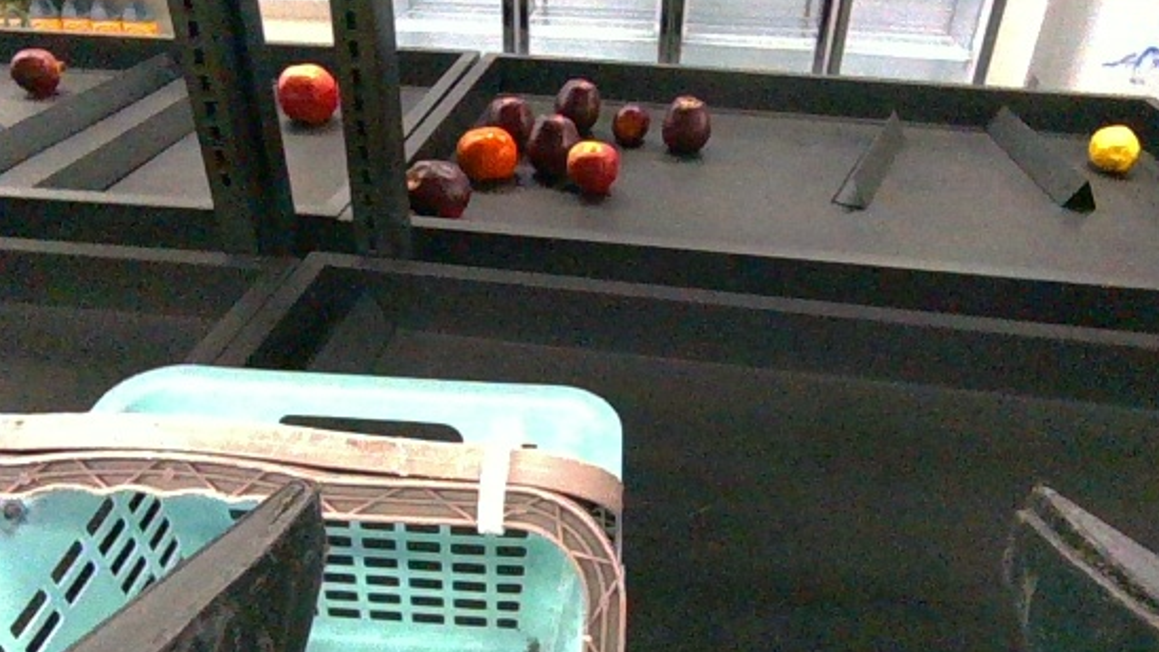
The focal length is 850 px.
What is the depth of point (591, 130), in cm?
139.3
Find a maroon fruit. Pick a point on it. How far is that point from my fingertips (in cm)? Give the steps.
Where the fingertips would meet: at (659, 511), depth: about 10.2 cm
Maroon fruit: at (686, 125), depth: about 130.5 cm
Forward = object depth - fingertip depth = 130.5 - 10.2 = 120.3 cm
Right of the fingertips: about 14.7 cm
Down from the fingertips: about -34.2 cm
Distance = sqrt(forward^2 + right^2 + down^2) = sqrt(120.3^2 + 14.7^2 + (-34.2)^2) = 125.9 cm
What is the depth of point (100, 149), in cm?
118.6
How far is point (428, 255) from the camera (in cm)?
93.9
